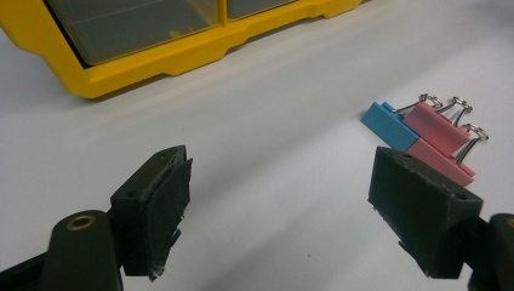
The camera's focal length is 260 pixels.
To reach the yellow case located at (29, 26) in this image, which way should the pink clip located at (443, 135) go vertically? up
To get to the blue clip located at (381, 119), must the yellow case located at (29, 26) move right or left in the picture? right
The gripper's maximum opening is 36 millimetres. Is the blue clip located at (381, 119) too wide to go between the fingers? Reply YES or NO. NO
In image coordinates, is the yellow case located at (29, 26) located right or left of the yellow organizer located at (112, 43)? left
in the picture, is the yellow case located at (29, 26) down or up relative to the blue clip located at (381, 119)? up
